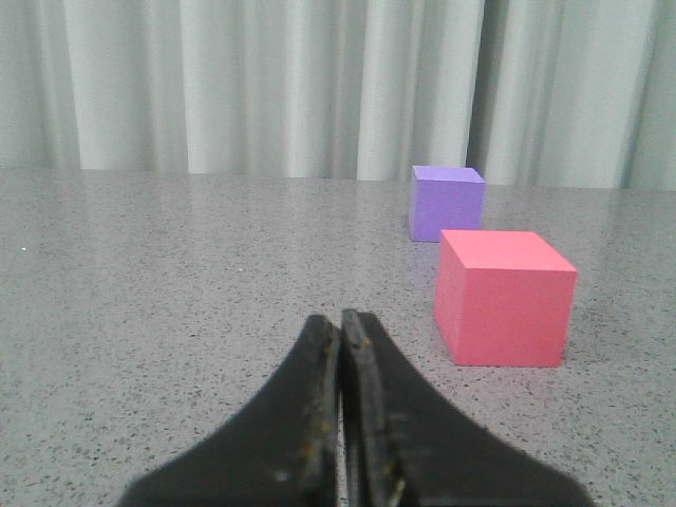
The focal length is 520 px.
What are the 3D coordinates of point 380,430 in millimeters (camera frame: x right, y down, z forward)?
(6, 28, 72)

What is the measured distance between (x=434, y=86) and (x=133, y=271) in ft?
1.495

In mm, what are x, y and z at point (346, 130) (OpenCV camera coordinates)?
(11, -137, 714)

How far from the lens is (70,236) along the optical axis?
18.11 inches

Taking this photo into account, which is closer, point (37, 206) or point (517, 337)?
point (517, 337)

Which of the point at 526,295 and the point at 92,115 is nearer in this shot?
the point at 526,295

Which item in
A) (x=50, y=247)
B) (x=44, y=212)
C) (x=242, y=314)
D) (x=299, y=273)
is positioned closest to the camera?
(x=242, y=314)

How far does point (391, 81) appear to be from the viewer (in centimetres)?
67.0

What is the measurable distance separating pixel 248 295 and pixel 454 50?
45.0 centimetres

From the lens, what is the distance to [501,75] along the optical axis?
67.0 centimetres

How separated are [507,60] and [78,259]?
542mm

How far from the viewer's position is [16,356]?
0.286 m

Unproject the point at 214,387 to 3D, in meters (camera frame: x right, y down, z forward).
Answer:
(-0.063, 0.080, 0.265)

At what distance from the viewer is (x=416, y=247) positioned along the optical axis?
0.462 metres

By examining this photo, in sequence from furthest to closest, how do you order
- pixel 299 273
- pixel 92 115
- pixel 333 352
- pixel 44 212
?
pixel 92 115
pixel 44 212
pixel 299 273
pixel 333 352

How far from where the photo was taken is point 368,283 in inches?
15.26

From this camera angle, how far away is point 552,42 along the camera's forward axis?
0.679m

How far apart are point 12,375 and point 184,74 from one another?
1.571 feet

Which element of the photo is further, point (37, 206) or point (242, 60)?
point (242, 60)

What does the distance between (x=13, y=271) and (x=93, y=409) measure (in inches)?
7.74

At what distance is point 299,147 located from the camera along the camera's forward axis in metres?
0.689

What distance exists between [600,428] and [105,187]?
565 mm

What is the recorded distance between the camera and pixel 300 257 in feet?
1.418
